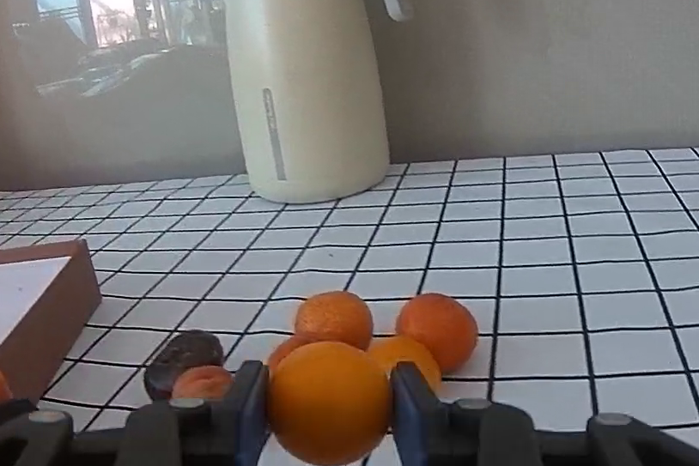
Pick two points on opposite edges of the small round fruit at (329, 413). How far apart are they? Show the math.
Physical size ≈ 2.6 cm
Edges: (329, 341), (329, 465)
Size in the image = 465 − 341 = 124 px
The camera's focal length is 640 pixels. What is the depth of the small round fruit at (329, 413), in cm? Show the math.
Distance = focal length × physical size ÷ size in the image = 640 × 2.6 ÷ 124 = 13.4 cm
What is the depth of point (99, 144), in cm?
75.9
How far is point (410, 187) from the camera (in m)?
0.56
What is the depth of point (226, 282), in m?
0.43
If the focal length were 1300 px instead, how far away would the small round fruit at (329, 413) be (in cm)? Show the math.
Distance = focal length × physical size ÷ size in the image = 1300 × 2.6 ÷ 124 = 27.3 cm
